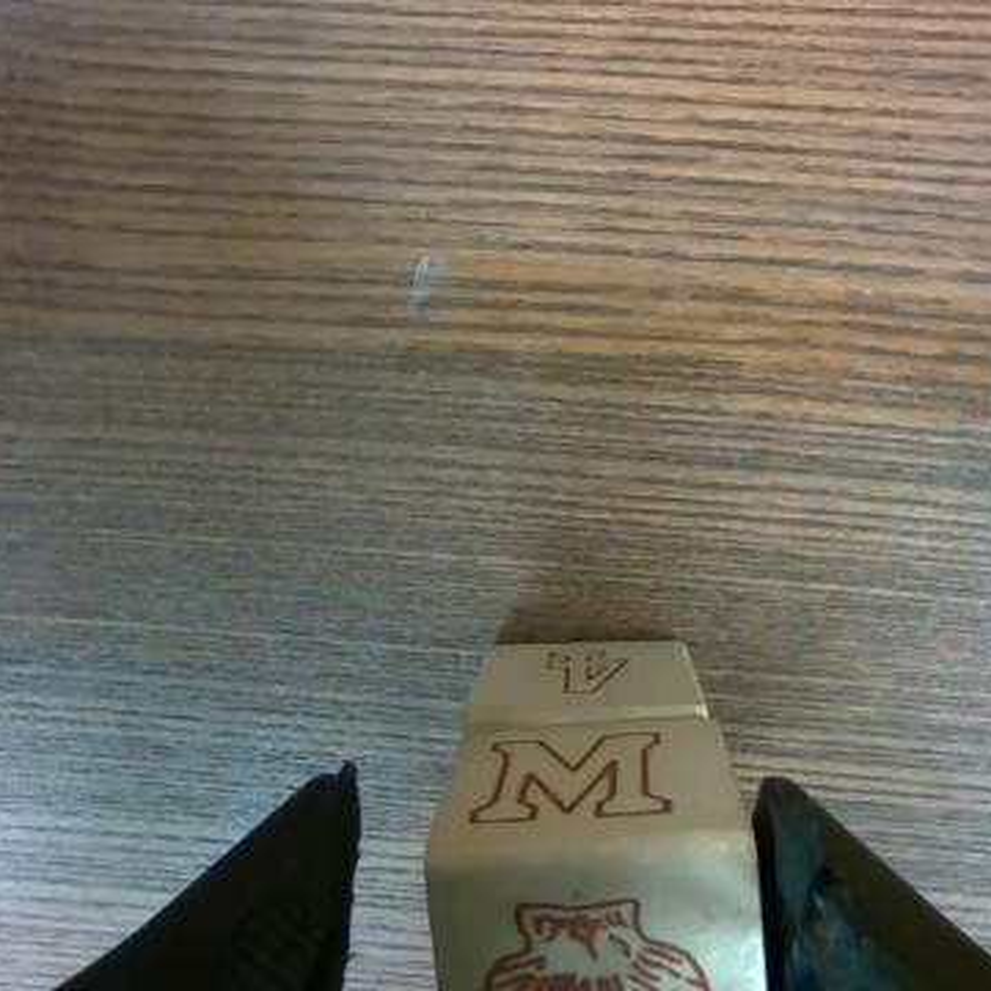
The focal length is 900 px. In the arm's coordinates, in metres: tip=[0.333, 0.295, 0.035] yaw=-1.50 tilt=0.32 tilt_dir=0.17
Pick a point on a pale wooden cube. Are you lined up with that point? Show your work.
Pale wooden cube: pixel (590, 849)
Spot straight below the gripper: (551, 821)
Offset right in the image: about 0.004 m
Offset up in the image: about 0.007 m, ignoring height (the point only appears below the landing spot because of the viewpoint)
Image right, in the arm's axes = (cos(yaw), sin(yaw)) = (cos(-1.50), sin(-1.50)) = (0.071, -0.997)
Image up, in the arm's axes = (-sin(yaw), cos(yaw)) = (0.997, 0.071)
Move = offset right * image right + offset up * image up = 0.004 * (0.071, -0.997) + 0.007 * (0.997, 0.071) = (0.007, -0.003) m
Target = tip + move = (0.333, 0.295) + (0.007, -0.003) = (0.340, 0.292) m
Distance to move = sqrt(0.007^2 + (-0.003)^2) = 0.008 m
Lined up (within 0.02 m)? 0.008 < 0.02, so yes
